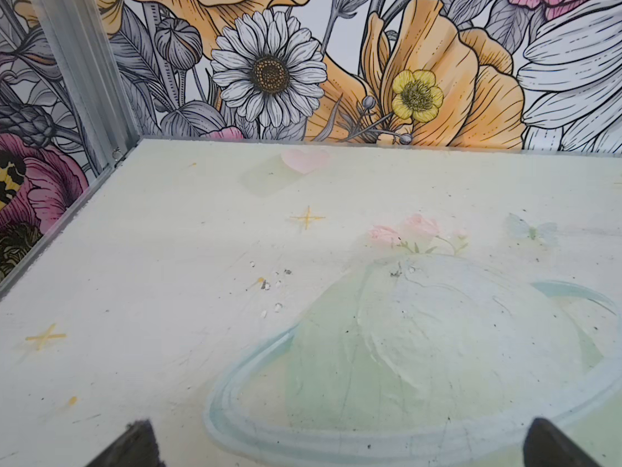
[request] distance from the spot at pixel <160, 407> to the spot at pixel <458, 44>?
A) 0.229 m
B) 0.707 m
C) 0.131 m
D) 0.402 m
[reply] D)
[request] Next, the distance between the spot at pixel <329, 311> and the spot at pixel <120, 271>.
A) 1.295 m
B) 0.166 m
C) 0.330 m
D) 0.653 m
[reply] B)
[request] Depth reading at the spot at pixel <120, 271>?
A) 0.553 m
B) 0.166 m
C) 1.008 m
D) 0.303 m
[reply] D)
[request] how far away is the spot at pixel <370, 333> from the camera in this shot
A) 0.244 m
B) 0.138 m
C) 0.044 m
D) 0.078 m
[reply] A)
[request] closest to cam between the spot at pixel <458, 44> and the spot at pixel <329, 311>?
A) the spot at pixel <329, 311>
B) the spot at pixel <458, 44>
[reply] A)
[request] what depth is the spot at pixel <302, 235> at
A) 0.322 m
B) 0.171 m
[reply] A)
[request] Using depth, how far is the spot at pixel <302, 235> from the spot at pixel <370, 333>?
A) 0.378 m
B) 0.203 m
C) 0.109 m
D) 0.058 m
[reply] C)
[request] what depth is the spot at pixel <160, 407> at
A) 0.316 m
B) 0.220 m
[reply] B)
